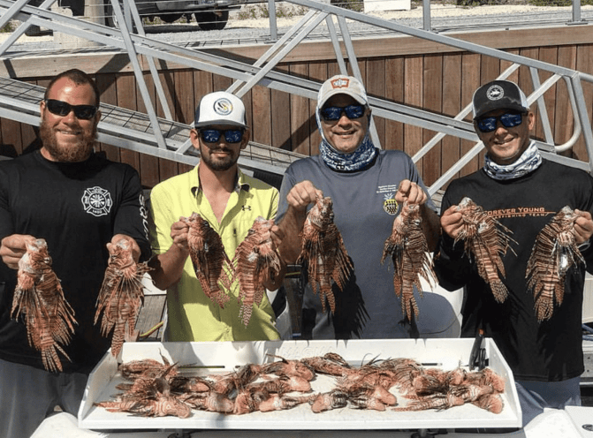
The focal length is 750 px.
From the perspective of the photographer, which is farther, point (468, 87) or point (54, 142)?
point (468, 87)

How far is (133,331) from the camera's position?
3.57 m

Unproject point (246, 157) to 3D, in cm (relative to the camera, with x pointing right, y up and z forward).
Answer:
(-47, 57, 700)

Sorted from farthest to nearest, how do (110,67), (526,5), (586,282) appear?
(526,5) → (110,67) → (586,282)

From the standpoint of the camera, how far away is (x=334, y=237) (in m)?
3.58

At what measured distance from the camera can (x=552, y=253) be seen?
3.48 meters

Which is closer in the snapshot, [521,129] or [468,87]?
[521,129]

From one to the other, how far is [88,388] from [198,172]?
1.37 meters

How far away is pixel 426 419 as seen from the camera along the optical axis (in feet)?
10.0

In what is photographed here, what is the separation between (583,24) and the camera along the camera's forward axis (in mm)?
8008

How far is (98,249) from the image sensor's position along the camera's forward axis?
3.82 metres

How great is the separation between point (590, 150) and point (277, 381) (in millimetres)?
4325

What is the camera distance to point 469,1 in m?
18.8

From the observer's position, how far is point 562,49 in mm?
8016

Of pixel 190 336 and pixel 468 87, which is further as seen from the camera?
pixel 468 87

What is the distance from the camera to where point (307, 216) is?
11.5ft

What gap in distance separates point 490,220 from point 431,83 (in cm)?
469

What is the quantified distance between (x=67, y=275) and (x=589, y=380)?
4028 millimetres

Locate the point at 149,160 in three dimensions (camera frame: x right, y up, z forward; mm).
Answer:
(-1591, 637, 8142)

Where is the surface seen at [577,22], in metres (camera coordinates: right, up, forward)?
(3.02, 2.11, 8.06)

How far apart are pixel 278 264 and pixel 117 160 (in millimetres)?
4799

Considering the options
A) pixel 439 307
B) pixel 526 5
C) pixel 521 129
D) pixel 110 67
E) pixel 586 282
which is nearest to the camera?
pixel 521 129

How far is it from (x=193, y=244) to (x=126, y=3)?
4.03 m
